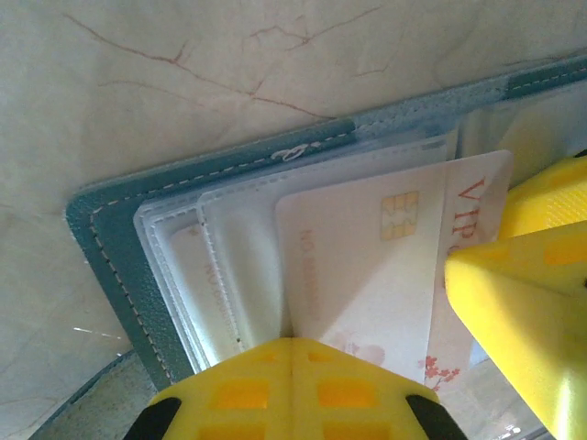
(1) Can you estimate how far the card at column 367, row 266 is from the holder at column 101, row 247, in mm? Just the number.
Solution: 60
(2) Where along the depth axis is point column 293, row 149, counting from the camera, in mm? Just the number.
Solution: 75
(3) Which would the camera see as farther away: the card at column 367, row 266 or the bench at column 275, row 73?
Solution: card
